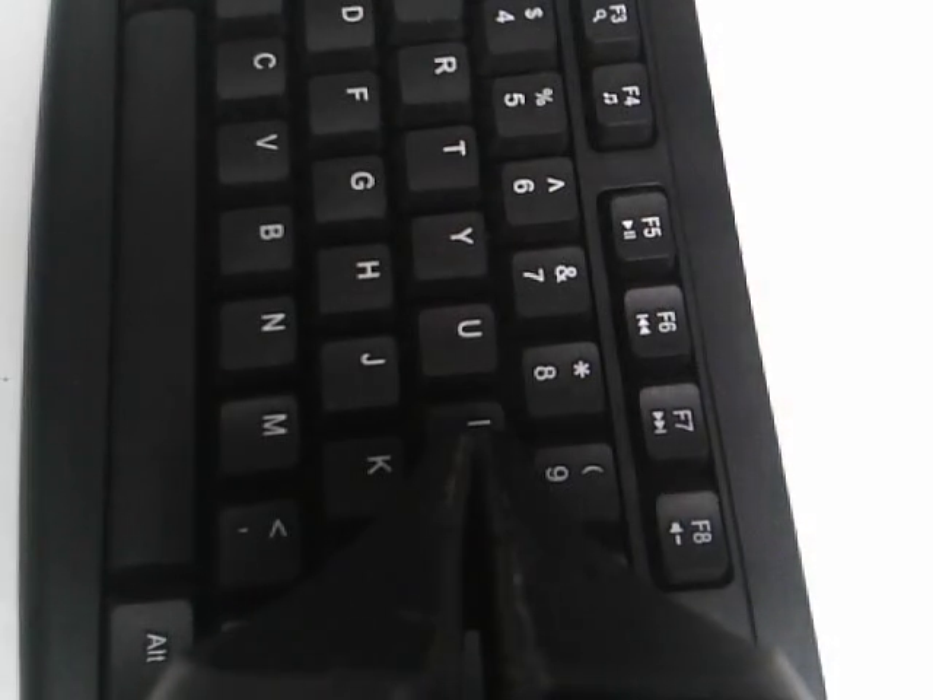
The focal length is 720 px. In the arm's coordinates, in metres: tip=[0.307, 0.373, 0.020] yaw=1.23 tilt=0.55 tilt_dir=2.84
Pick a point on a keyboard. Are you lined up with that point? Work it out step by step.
Keyboard: pixel (341, 232)
Going straight down, the gripper lands at: (473, 518)
Offset right in the picture ≈ -0.028 m
Offset up in the picture ≈ 0.054 m
Picture right, in the arm's axes = (cos(yaw), sin(yaw)) = (cos(1.23), sin(1.23)) = (0.334, 0.942)
Picture up, in the arm's axes = (-sin(yaw), cos(yaw)) = (-0.942, 0.334)
Move = offset right * picture right + offset up * picture up = -0.028 * (0.334, 0.942) + 0.054 * (-0.942, 0.334) = (-0.060, -0.008) m
New position = tip + move = (0.307, 0.373) + (-0.060, -0.008) = (0.247, 0.365) m
Length of the move = sqrt((-0.060)^2 + (-0.008)^2) = 0.061 m
Lined up (within 0.02 m)? 0.061 >= 0.02, so no
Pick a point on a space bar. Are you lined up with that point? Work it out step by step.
Space bar: pixel (150, 525)
Going straight down, the gripper lands at: (473, 518)
Offset right in the picture ≈ -0.058 m
Offset up in the picture ≈ -0.003 m
Picture right, in the arm's axes = (cos(yaw), sin(yaw)) = (cos(1.23), sin(1.23)) = (0.334, 0.942)
Picture up, in the arm's axes = (-sin(yaw), cos(yaw)) = (-0.942, 0.334)
Move = offset right * picture right + offset up * picture up = -0.058 * (0.334, 0.942) + (-0.003) * (-0.942, 0.334) = (-0.017, -0.056) m
New position = tip + move = (0.307, 0.373) + (-0.017, -0.056) = (0.290, 0.317) m
Length of the move = sqrt((-0.017)^2 + (-0.056)^2) = 0.059 m
Lined up (within 0.02 m)? 0.059 >= 0.02, so no
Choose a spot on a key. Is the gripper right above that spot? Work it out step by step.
Key: pixel (257, 426)
Going straight down, the gripper lands at: (473, 518)
Offset right in the picture ≈ -0.040 m
Offset up in the picture ≈ 0.015 m
Picture right, in the arm's axes = (cos(yaw), sin(yaw)) = (cos(1.23), sin(1.23)) = (0.334, 0.942)
Picture up, in the arm's axes = (-sin(yaw), cos(yaw)) = (-0.942, 0.334)
Move = offset right * picture right + offset up * picture up = -0.040 * (0.334, 0.942) + 0.015 * (-0.942, 0.334) = (-0.027, -0.033) m
New position = tip + move = (0.307, 0.373) + (-0.027, -0.033) = (0.280, 0.340) m
Length of the move = sqrt((-0.027)^2 + (-0.033)^2) = 0.043 m
Lined up (within 0.02 m)? 0.043 >= 0.02, so no
